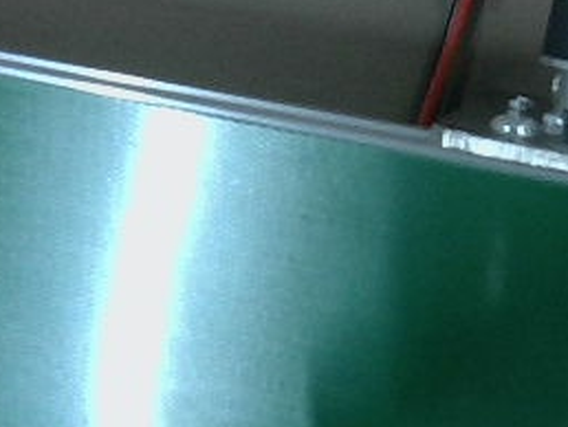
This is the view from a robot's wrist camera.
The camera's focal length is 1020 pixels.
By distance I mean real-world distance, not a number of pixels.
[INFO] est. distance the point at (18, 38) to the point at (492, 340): 14 cm.
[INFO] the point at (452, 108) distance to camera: 22 cm.
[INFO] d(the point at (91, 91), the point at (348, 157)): 4 cm.
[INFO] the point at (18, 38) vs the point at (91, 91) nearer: The point at (91, 91).
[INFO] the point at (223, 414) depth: 17 cm.
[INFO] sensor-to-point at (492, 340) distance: 16 cm.
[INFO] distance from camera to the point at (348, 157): 16 cm.
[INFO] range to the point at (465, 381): 16 cm.
